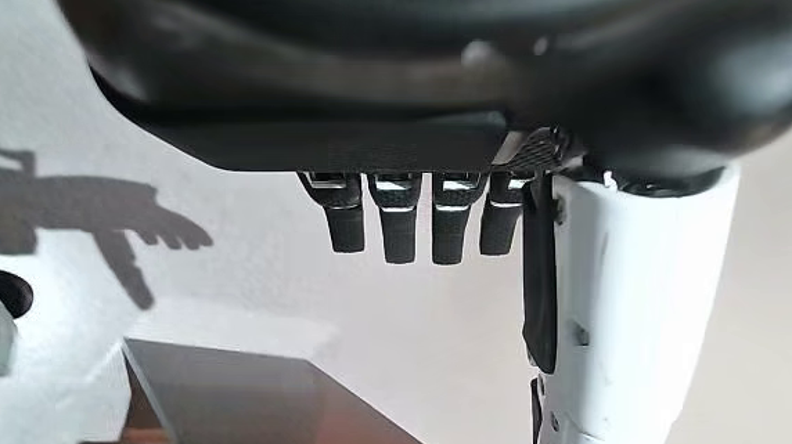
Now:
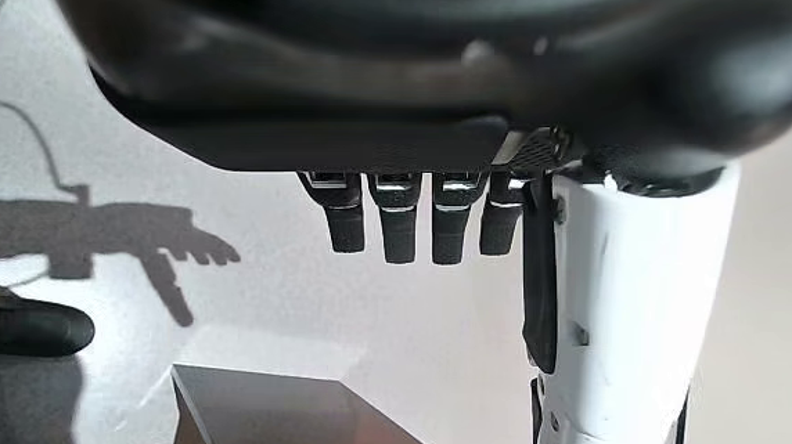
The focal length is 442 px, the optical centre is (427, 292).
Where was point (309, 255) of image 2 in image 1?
[275, 227]
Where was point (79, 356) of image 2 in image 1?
[17, 326]
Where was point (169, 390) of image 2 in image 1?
[119, 366]
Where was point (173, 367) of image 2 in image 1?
[124, 341]
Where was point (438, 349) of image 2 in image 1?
[407, 329]
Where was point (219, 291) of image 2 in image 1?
[177, 262]
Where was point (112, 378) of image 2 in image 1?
[56, 352]
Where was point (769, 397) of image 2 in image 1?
[721, 381]
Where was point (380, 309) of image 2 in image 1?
[349, 286]
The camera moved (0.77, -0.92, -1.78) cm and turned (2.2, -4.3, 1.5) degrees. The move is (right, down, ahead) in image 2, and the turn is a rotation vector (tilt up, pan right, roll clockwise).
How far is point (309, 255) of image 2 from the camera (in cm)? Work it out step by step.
Same point in image 1: (275, 227)
Lens distortion: small
Corrected for the turn = (275, 227) rotated by (-2.2, 4.3, -1.5) degrees = (310, 249)
Parallax in y = 249 − 255 = -6 px, too small to triangulate
Estimated depth ≈ 75.3 cm
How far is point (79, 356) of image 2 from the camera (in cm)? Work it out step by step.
Same point in image 1: (17, 326)
Lens distortion: small
Corrected for the turn = (17, 326) rotated by (-2.2, 4.3, -1.5) degrees = (75, 350)
Parallax in y = 350 − 356 = -6 px, too small to triangulate
Estimated depth ≈ 56.0 cm
